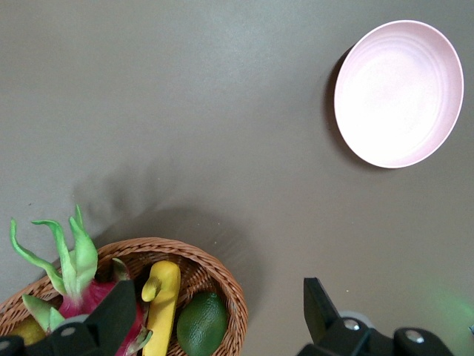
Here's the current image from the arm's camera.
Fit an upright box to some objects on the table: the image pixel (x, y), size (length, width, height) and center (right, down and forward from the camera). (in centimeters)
- pink plate: [399, 90]; [19.1, 18.8, 2.1]; [22.8, -11.4, 40.6] cm

